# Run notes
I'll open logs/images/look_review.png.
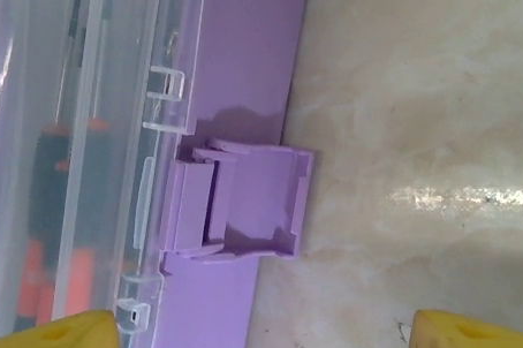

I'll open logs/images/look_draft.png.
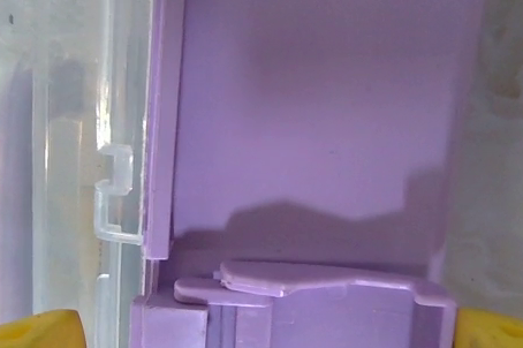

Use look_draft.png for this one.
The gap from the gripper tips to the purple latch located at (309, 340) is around 13 mm.
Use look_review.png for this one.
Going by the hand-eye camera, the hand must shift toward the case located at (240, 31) up.
